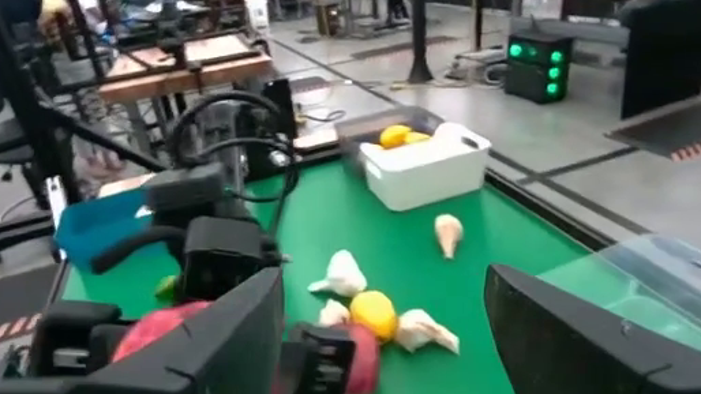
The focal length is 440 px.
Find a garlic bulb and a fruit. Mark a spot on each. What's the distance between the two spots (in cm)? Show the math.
Garlic bulb: pixel (420, 330), depth: about 47.7 cm
Fruit: pixel (371, 308), depth: about 49.9 cm
Difference in the image plane: about 5.5 cm
Depth difference = 49.9 - 47.7 = 2.2 cm
Total distance = sqrt(difference in the image plane^2 + depth difference^2) = sqrt(5.5^2 + 2.2^2) = 5.9 cm
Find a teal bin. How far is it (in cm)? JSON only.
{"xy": [86, 216], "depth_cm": 78.8}
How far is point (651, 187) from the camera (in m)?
2.23
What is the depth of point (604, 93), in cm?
346.5
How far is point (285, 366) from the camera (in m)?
0.26
